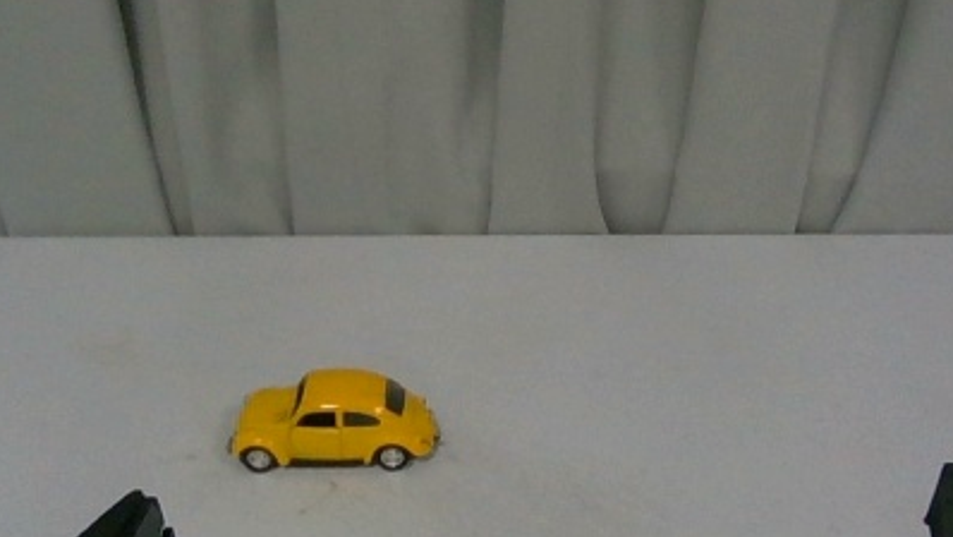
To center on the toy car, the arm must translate left.
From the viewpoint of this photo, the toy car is 45 cm away.
